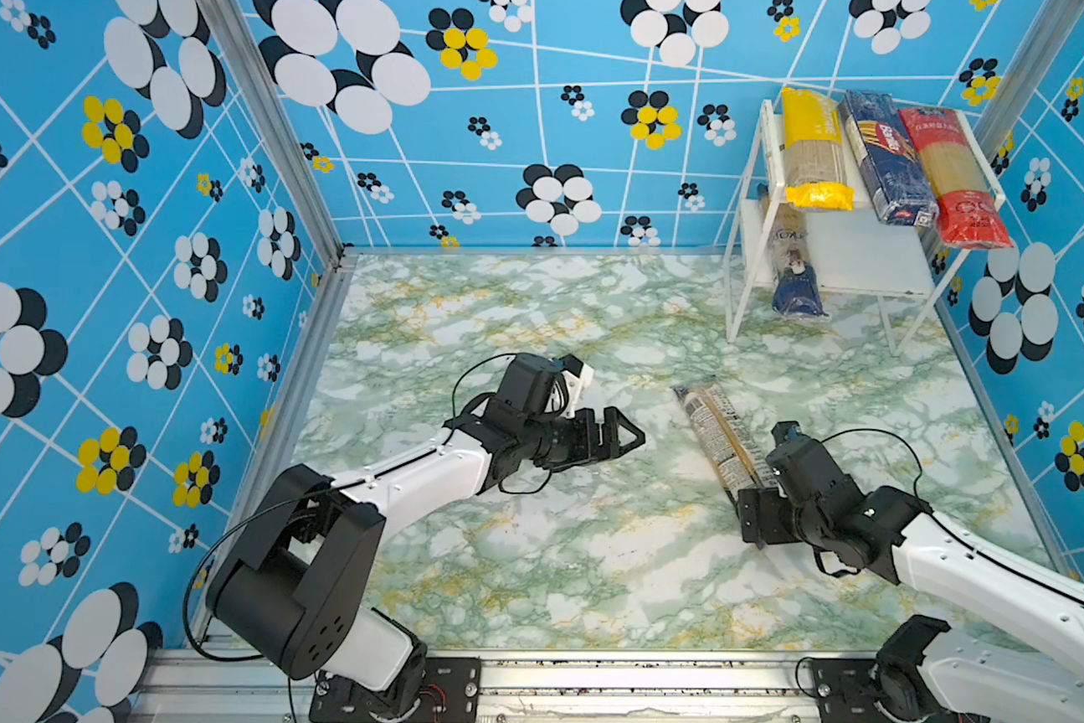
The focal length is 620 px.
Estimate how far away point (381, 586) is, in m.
0.84
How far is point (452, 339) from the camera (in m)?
1.10
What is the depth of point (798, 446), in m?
0.69
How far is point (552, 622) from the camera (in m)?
0.81
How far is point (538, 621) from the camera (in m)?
0.81
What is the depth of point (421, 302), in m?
1.15
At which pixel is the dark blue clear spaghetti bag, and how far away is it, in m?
(798, 289), 0.900 m
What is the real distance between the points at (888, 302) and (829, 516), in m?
0.62
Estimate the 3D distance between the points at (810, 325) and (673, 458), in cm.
37.1
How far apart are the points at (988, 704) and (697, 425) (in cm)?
47.3
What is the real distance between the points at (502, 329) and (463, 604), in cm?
45.6
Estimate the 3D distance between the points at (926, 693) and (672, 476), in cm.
39.5
